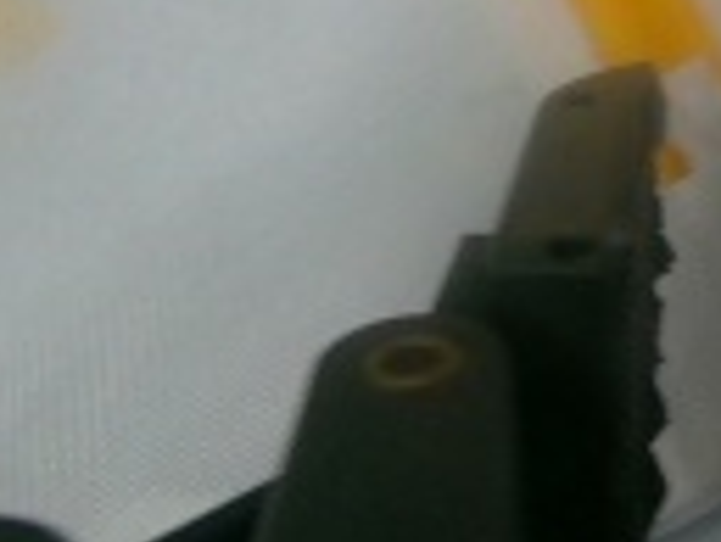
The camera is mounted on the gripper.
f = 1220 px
How far is it from point x=628, y=259 over to point x=69, y=271? Use mm.
=> 71
How far does point x=248, y=416 lie from the point of view of this shot? Use mm.
=> 114
90 millimeters: is point x=628, y=259 farther than that from the camera?
=> no
Compute the depth of point x=651, y=75 in camera coordinates. Use mm.
=> 92
What's the 3D distance point x=86, y=293 to point x=651, y=75? Use mm.
=> 61
